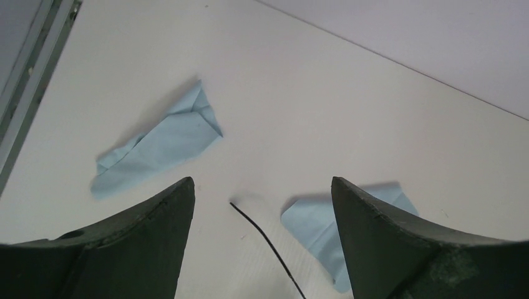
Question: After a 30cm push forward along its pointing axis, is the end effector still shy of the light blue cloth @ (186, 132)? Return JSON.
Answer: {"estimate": false}

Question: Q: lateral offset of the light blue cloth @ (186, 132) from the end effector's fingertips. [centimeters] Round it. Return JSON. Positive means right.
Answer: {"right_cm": -8}

